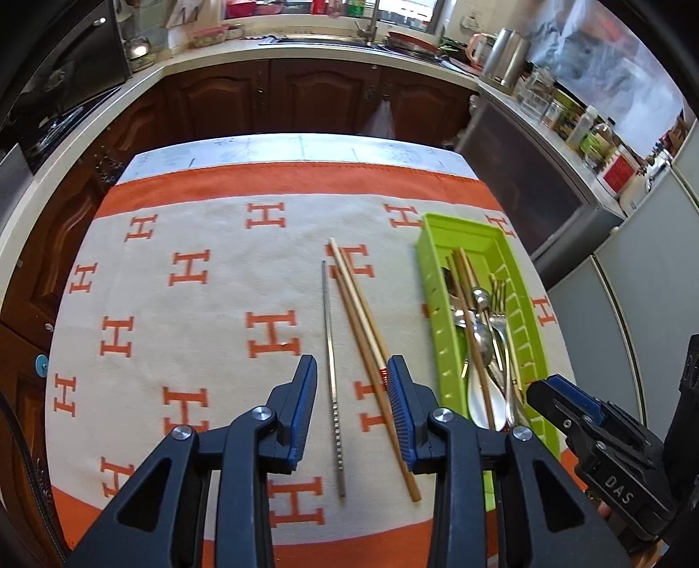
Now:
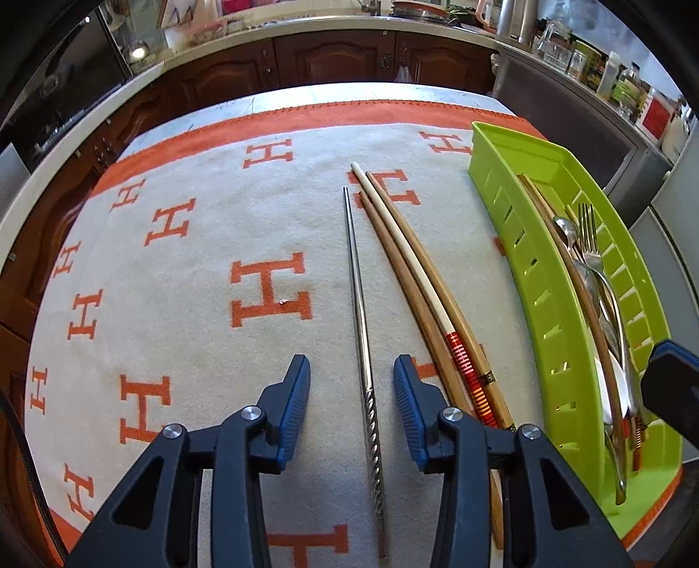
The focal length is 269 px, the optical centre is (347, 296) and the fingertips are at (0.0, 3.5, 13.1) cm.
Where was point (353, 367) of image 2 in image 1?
[324, 385]
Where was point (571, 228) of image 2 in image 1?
[485, 296]
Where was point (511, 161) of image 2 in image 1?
[450, 240]
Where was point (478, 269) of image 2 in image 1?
[406, 327]
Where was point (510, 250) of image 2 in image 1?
[431, 315]
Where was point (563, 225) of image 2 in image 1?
[479, 294]
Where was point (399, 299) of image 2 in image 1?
[353, 346]
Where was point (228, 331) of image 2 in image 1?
[247, 361]
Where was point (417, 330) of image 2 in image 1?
[363, 365]
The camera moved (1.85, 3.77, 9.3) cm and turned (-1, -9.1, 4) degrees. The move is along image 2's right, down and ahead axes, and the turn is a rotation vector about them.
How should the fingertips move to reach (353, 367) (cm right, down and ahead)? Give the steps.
Same point in image 1: (324, 385)
Lens distortion: small
Without the rotation = (324, 385) rotated by (1, 9.1, -4) degrees = (373, 380)
Disparity in x = 373 - 353 = 20 px
Pixels from centre = 373 - 347 = 26 px
Depth = (focal length * move right - pixels from centre * move ahead) / disparity = (269 * 1.85 - 26 * 9.3) / 20 = (497.65 - 241.8) / 20 = 255.85 / 20 = 12.8 cm
Right of the camera = (x - centre x) * depth / focal length = (353 - 347) * 12.8 / 269 = 0.3 cm
Down from the camera = (y - centre y) * depth / focal length = (367 - 296) * 12.8 / 269 = 3.4 cm
From the fingertips = (right, down, depth) - fingertips = (0.3, 3.4, 12.8) - (0.0, 3.5, 13.1) = (0.3, -0.1, -0.3) cm
Would closing now pinch that exact spot? yes
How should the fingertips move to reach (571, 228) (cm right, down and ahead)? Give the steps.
Same point in image 1: (485, 296)
Lens distortion: too large to triangulate
Estimated depth: about 15.2 cm
Right of the camera: about 17.6 cm
Down from the camera: about -5.3 cm
From the fingertips = (right, down, depth) - fingertips = (17.6, -5.3, 15.2) - (0.0, 3.5, 13.1) = (17.6, -8.8, 2.1) cm
Would closing now pinch that exact spot? no
